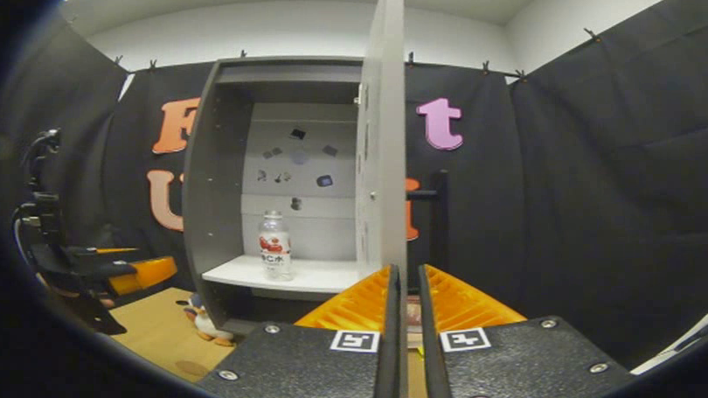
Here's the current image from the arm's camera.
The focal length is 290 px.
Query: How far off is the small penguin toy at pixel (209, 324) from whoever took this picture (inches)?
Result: 24.1
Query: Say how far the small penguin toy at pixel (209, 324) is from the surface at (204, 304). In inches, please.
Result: 3.1
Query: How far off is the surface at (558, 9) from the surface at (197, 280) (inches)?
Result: 114.1
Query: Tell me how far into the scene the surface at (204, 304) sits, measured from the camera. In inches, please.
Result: 23.5
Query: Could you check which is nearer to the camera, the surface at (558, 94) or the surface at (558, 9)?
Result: surface at (558, 94)
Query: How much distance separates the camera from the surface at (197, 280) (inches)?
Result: 23.0
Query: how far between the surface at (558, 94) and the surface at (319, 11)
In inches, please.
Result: 84.5
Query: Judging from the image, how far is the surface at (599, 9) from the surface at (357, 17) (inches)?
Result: 79.7
